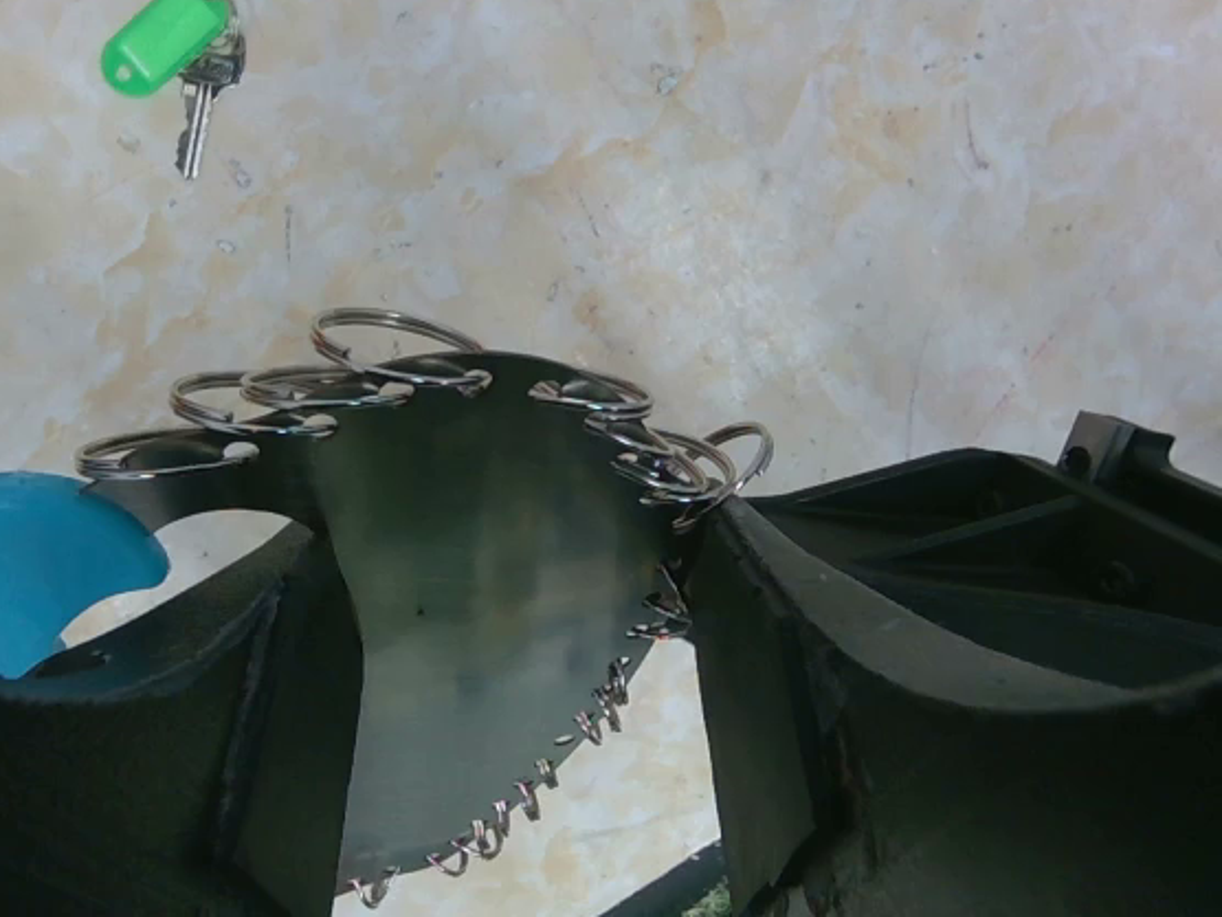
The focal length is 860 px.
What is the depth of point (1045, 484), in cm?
16.6
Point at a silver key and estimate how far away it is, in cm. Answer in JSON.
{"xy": [218, 69], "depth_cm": 29.2}
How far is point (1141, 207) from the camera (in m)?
0.337
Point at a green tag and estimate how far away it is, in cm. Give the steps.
Position in the image: (190, 14)
Opposite edges: (140, 10), (188, 62)
Apparent span = √((188 − 140)² + (62 − 10)²) = 71 px
Real span ≈ 2.2 cm
Depth = focal length × real span ÷ apparent span = 860 × 2.2 ÷ 71 = 26.6 cm
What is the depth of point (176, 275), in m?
0.297
